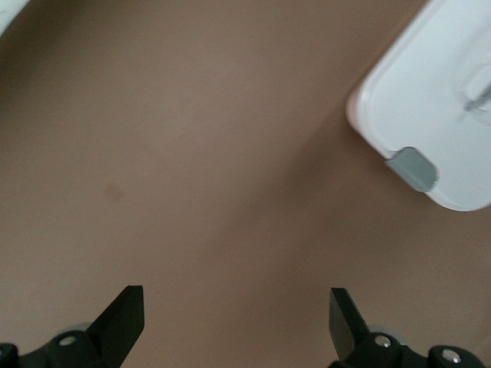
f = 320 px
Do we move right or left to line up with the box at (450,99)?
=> right
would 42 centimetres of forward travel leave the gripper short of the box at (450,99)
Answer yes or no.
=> no
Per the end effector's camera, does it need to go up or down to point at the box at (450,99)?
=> up
